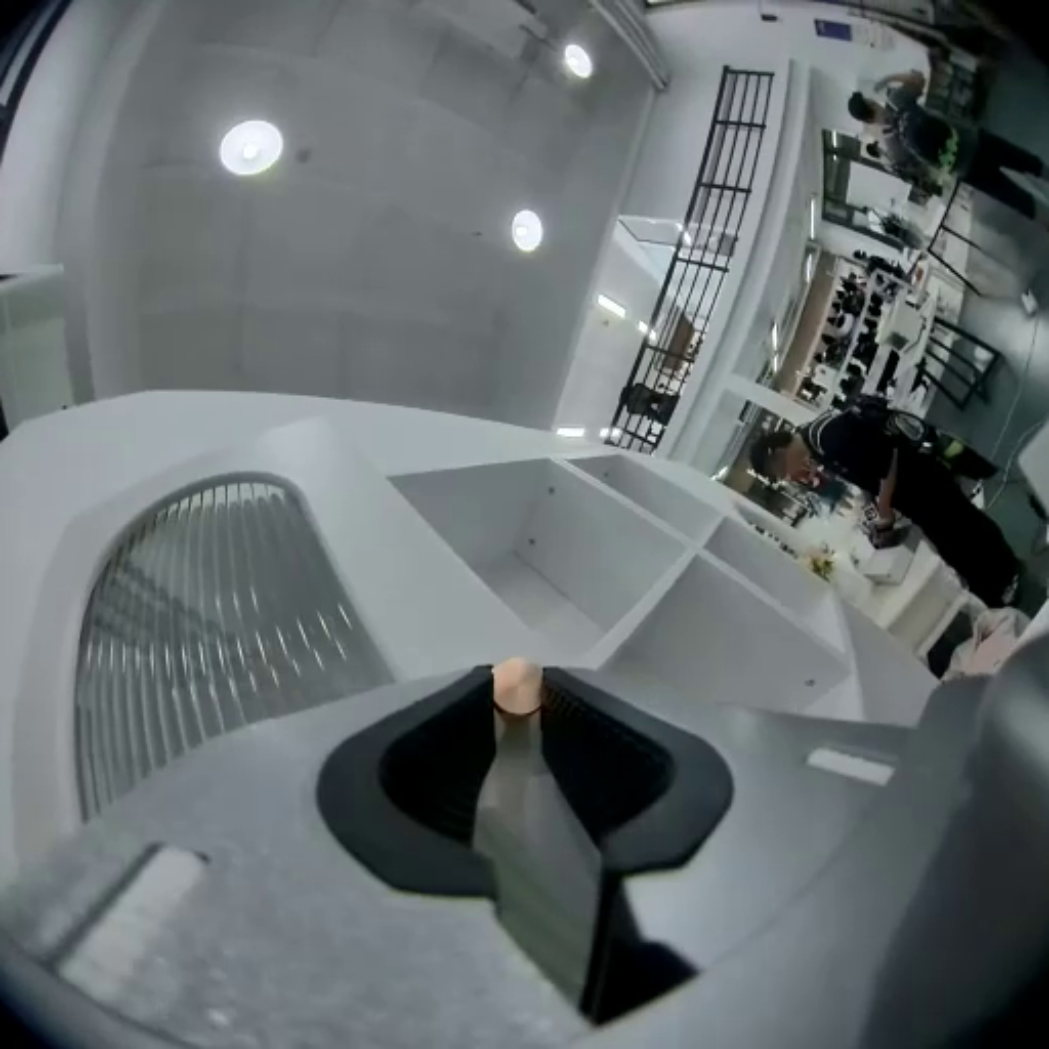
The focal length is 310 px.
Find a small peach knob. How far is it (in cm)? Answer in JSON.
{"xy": [515, 683], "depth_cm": 8.5}
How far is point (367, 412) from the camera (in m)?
1.352
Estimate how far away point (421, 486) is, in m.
0.434
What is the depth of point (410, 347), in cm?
413.2
